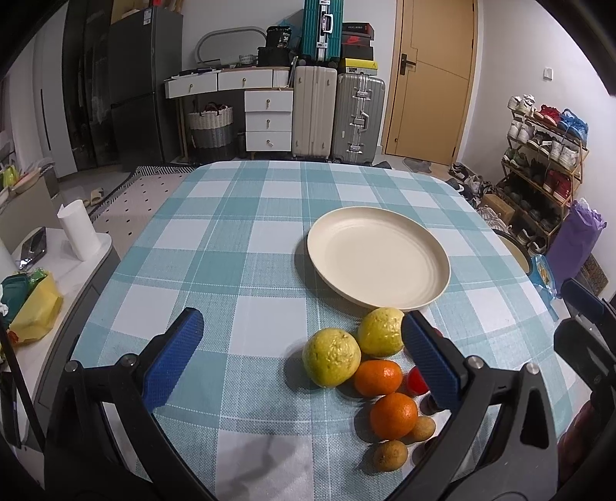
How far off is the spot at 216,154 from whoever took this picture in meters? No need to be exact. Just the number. 1.8
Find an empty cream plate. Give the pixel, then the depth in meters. 379,258, 0.3 m
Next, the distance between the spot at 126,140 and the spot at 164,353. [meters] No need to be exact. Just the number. 2.5
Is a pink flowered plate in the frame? no
